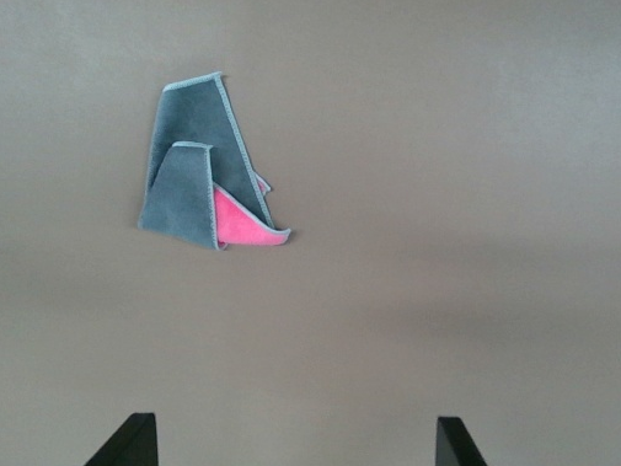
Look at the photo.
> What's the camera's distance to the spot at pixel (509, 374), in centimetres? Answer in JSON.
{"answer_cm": 62.1}
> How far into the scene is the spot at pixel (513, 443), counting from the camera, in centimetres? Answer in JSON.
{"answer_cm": 64.5}
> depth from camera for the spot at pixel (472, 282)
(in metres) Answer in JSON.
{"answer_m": 0.592}
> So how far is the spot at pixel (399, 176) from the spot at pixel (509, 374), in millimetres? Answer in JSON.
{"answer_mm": 310}
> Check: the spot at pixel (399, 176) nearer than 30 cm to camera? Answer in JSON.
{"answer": false}
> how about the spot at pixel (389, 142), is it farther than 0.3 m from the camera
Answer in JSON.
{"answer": true}
